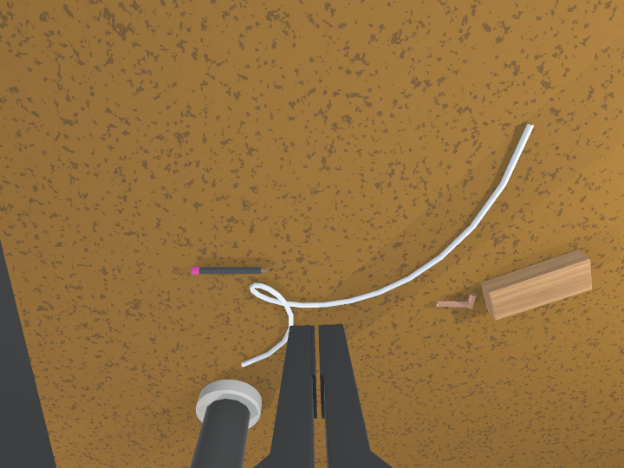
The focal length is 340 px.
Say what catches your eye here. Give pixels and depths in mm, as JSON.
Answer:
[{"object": "block", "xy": [537, 284], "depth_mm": 382}, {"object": "hex key", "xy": [458, 302], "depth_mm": 413}, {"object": "pencil", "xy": [229, 269], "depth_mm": 381}]

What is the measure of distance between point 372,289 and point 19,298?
0.419 meters

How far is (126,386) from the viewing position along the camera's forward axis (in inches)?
18.53

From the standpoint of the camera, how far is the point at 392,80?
30.5cm

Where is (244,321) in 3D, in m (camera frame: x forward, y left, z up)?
(0.424, 0.084, -0.109)

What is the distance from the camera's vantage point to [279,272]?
393 millimetres

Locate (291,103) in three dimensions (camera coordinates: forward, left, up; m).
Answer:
(0.312, 0.019, 0.120)

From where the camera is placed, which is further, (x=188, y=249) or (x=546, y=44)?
(x=188, y=249)

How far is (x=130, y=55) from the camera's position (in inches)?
11.46

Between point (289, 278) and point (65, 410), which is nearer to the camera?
point (289, 278)

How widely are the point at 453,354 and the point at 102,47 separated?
1.703 ft

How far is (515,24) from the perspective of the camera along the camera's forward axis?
28.8 cm

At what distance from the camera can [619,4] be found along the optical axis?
283mm

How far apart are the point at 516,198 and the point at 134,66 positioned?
1.286ft

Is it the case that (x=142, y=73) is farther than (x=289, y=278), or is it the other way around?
(x=289, y=278)

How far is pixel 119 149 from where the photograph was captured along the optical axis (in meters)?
0.326

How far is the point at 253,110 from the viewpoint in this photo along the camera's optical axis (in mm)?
313

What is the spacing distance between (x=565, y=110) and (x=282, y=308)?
0.360 meters
